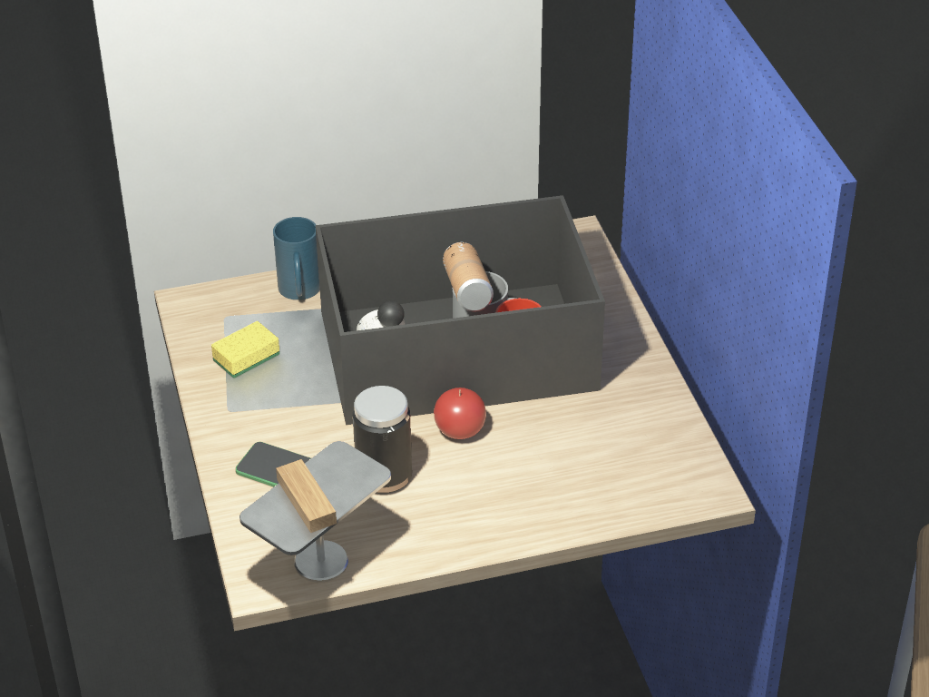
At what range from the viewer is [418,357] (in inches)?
108.07

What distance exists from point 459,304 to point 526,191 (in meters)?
0.740

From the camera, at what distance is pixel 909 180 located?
480.7 cm

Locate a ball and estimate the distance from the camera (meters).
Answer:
(390,313), 2.823 meters

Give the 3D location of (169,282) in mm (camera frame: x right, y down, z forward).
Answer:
(-531, -118, 3475)

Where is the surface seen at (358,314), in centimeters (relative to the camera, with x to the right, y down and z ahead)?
(-16.3, -5.3, 298.8)

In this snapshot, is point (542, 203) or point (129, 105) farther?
point (129, 105)

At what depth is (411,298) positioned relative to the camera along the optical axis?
3003 millimetres

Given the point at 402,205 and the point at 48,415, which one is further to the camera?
the point at 48,415

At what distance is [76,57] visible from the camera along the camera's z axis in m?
5.260

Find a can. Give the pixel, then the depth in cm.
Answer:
(467, 277), 278.3 cm

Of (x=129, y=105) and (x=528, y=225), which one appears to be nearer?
(x=528, y=225)

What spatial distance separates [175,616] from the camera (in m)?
3.732

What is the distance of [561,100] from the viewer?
5087mm

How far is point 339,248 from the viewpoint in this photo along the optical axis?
2914mm

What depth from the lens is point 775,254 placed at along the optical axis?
256.8 centimetres

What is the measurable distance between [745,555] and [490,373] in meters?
0.489

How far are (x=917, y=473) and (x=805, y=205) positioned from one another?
67.74 inches

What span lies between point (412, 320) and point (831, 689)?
1.188 m
